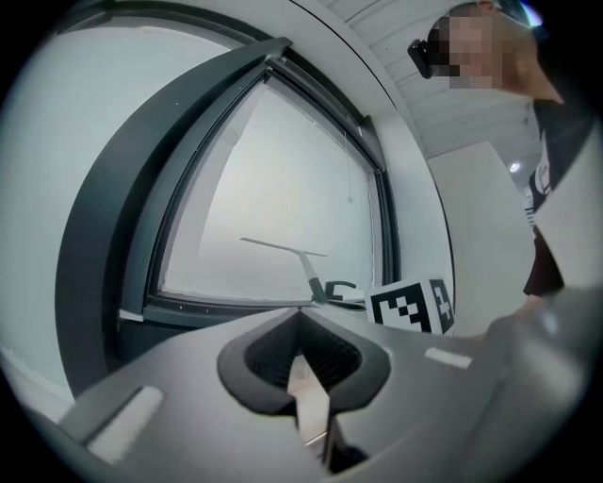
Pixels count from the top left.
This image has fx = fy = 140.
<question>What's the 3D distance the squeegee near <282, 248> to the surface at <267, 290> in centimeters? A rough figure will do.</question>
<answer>10 cm</answer>
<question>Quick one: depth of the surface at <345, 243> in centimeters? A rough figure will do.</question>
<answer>53 cm</answer>
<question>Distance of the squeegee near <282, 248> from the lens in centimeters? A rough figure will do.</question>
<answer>34 cm</answer>
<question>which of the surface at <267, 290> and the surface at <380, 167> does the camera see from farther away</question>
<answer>The surface at <380, 167></answer>
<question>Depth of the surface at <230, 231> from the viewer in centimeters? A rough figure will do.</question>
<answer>27 cm</answer>
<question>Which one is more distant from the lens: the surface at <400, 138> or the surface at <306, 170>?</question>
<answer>The surface at <400, 138></answer>
